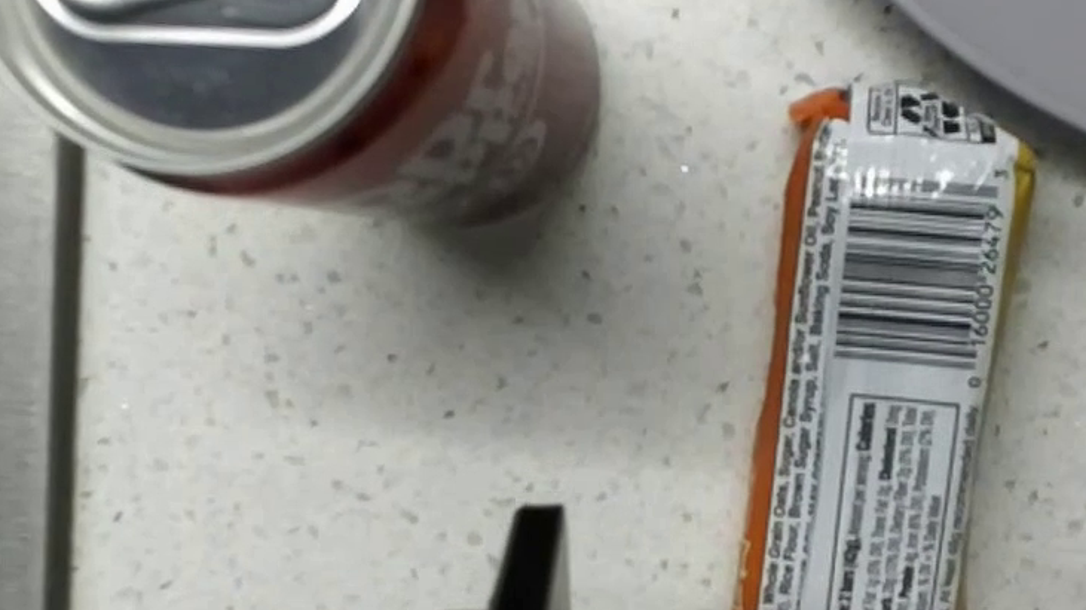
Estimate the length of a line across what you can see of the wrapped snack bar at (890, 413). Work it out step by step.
Actual size ≈ 3.8 cm
Edge pixels: (765, 395), (981, 427)
Apparent size = √((981 - 765)² + (427 - 395)²) = 218 px
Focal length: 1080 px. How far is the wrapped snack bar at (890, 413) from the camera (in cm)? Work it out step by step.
Distance from the camera = focal length · actual size / apparent size = 1080 · 3.8 / 218 = 18.8 cm
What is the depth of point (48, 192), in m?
0.227
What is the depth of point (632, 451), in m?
0.223
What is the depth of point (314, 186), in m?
0.128
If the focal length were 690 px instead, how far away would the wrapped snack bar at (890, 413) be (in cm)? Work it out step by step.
Distance from the camera = focal length · actual size / apparent size = 690 · 3.8 / 218 = 12.0 cm
